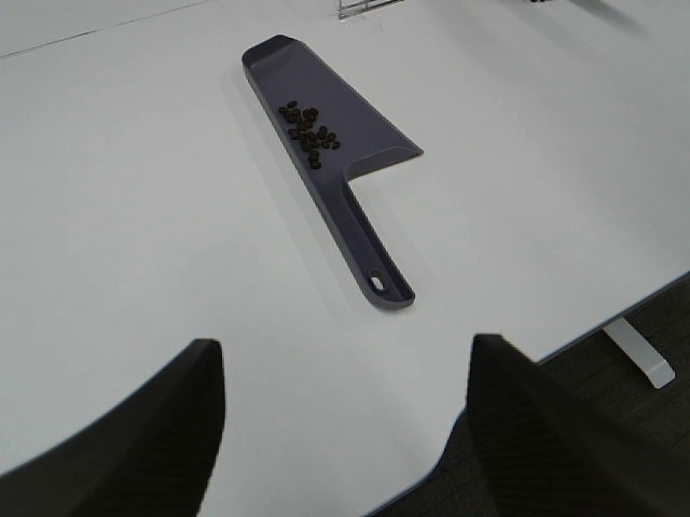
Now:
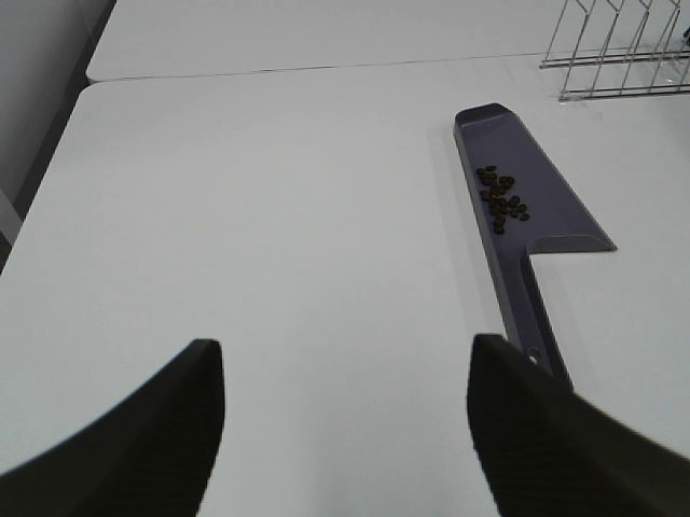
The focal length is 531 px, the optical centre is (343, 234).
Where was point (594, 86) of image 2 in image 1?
out of view
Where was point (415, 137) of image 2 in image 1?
[207, 89]
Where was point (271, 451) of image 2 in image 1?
hidden
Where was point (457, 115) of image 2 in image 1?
[244, 56]
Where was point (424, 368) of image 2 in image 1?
[278, 325]
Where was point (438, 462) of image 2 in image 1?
[313, 409]
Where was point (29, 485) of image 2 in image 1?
on the gripper
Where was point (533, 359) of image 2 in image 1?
[377, 280]
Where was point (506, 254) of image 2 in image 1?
[327, 187]
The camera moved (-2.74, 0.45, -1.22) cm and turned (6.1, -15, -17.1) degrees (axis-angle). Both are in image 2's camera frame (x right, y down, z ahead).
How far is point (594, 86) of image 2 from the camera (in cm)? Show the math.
Match in image 1: out of view, so can't triangulate
Depth ~ 53.7 cm
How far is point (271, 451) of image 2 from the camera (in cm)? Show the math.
Match in image 1: hidden, so can't triangulate
Depth ~ 31.8 cm
